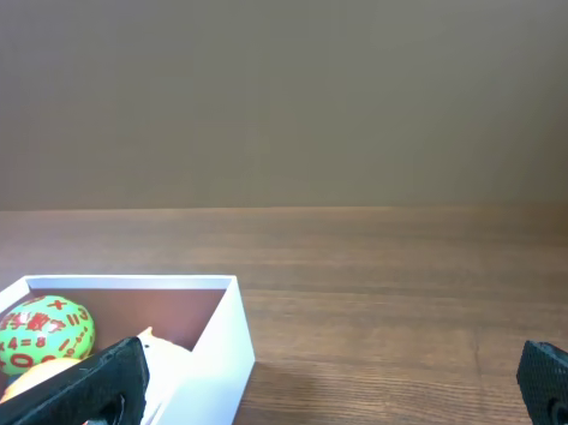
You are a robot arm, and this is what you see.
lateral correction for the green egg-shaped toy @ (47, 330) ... left
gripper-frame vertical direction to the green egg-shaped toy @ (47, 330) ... down
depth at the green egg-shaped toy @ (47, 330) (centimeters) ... 28.5
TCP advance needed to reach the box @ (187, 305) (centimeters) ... 19.0
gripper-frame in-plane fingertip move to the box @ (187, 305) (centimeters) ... left 13.1 / down 13.2
